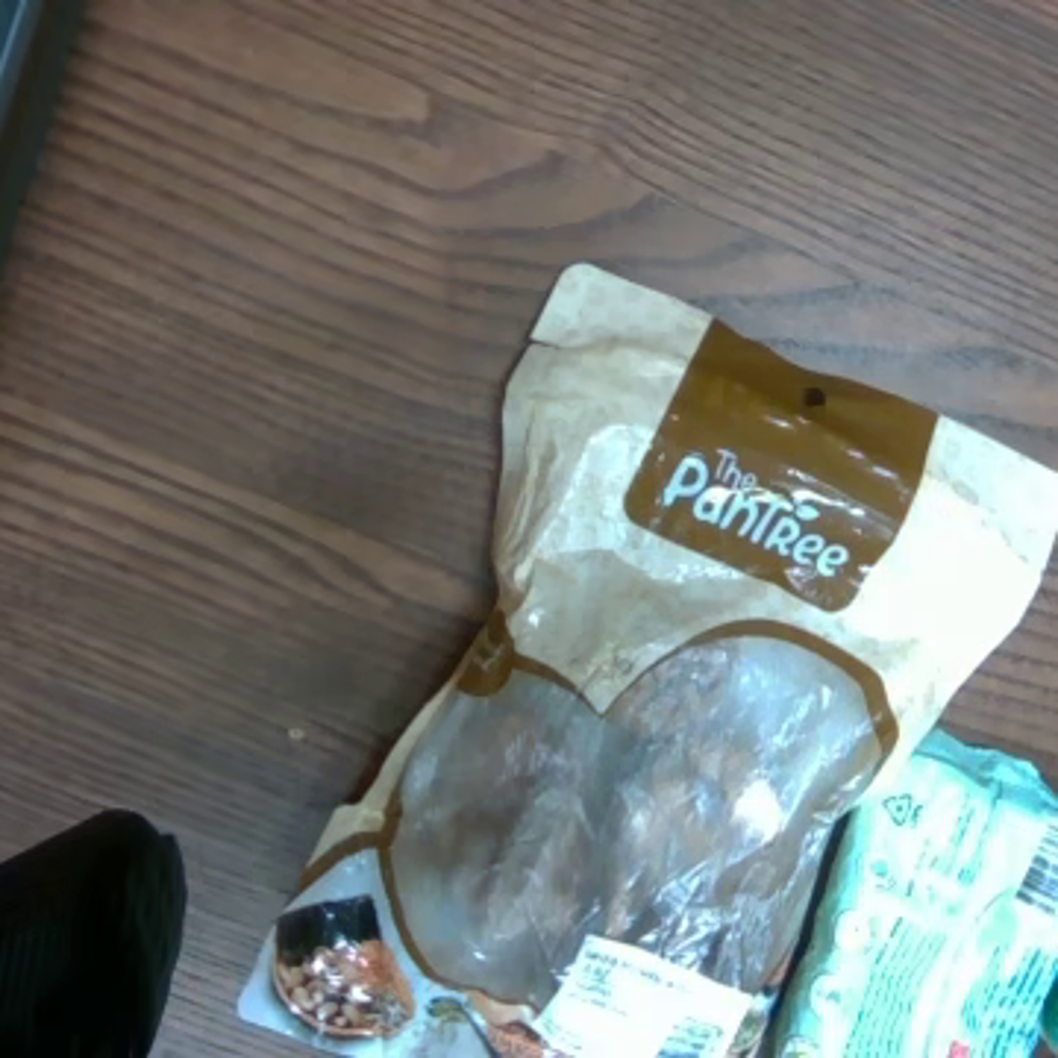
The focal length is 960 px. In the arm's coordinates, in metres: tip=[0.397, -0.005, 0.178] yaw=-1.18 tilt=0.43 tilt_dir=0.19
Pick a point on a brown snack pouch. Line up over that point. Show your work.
Brown snack pouch: pixel (659, 706)
Going straight down, the gripper lands at: (572, 643)
Gap right in the picture ≈ 0.022 m
Gap up in the picture ≈ -0.017 m
Picture right, in the arm's axes = (cos(yaw), sin(yaw)) = (cos(-1.18), sin(-1.18)) = (0.381, -0.925)
Picture up, in the arm's axes = (-sin(yaw), cos(yaw)) = (0.925, 0.381)
Move = gap right × picture right + gap up × picture up = 0.022 × (0.381, -0.925) + (-0.017) × (0.925, 0.381) = (-0.007, -0.027) m
Goal = tip + move = (0.397, -0.005) + (-0.007, -0.027) = (0.390, -0.032) m
Distance to move = √((-0.007)² + (-0.027)²) = 0.028 m
Already lined up (within 0.02 m)? 0.028 ≥ 0.02, so no
